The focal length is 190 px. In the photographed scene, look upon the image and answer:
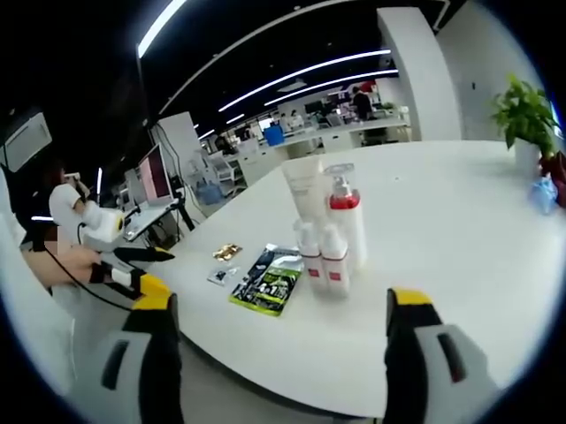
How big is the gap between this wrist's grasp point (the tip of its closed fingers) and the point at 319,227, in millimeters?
94

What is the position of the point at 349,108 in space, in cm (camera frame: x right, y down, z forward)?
(158.2, -238.8, 362.2)

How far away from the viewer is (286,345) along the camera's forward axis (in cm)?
19.3

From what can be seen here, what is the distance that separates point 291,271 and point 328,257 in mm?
129

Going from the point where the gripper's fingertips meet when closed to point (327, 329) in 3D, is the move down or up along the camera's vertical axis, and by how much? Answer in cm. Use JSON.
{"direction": "down", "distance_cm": 9.7}

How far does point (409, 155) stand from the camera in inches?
26.06

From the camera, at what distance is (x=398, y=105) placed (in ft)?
11.807

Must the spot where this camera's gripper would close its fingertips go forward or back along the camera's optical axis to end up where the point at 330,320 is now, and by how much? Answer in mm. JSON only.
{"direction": "forward", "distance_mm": 81}

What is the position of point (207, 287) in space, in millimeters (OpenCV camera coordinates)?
(-157, 163, 346)

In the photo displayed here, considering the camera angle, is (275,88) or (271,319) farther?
(275,88)

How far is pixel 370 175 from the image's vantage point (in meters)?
0.594

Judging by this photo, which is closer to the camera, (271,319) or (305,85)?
(271,319)

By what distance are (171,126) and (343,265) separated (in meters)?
4.875

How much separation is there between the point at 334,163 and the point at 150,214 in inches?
34.42

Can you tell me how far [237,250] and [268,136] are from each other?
9.193 ft

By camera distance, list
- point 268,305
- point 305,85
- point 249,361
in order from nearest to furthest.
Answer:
point 249,361
point 268,305
point 305,85

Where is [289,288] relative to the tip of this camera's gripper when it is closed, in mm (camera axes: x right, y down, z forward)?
(2, 71, 155)

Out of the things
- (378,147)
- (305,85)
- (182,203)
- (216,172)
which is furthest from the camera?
(305,85)

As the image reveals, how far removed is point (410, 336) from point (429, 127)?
2.800 meters

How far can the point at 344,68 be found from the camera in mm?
3860

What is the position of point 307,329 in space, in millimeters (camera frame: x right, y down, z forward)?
(34, 157, 208)

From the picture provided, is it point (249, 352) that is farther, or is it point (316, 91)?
point (316, 91)

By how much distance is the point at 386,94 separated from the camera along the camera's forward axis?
3.793 metres

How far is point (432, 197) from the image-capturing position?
34.8cm

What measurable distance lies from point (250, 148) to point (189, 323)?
123.78 inches

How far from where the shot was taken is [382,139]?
2.691 metres

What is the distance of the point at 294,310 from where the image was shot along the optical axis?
0.796 feet
